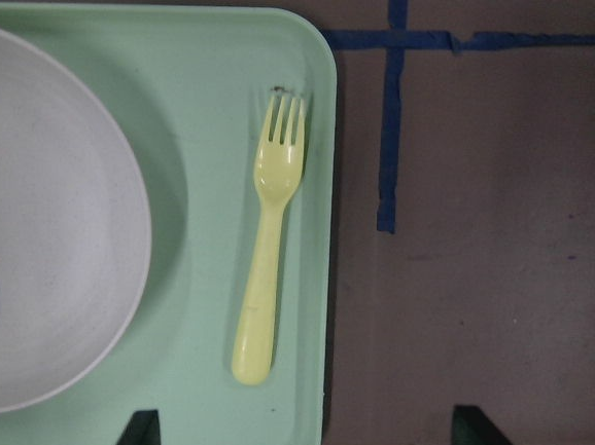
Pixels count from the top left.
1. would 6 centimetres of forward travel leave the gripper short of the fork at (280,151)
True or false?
true
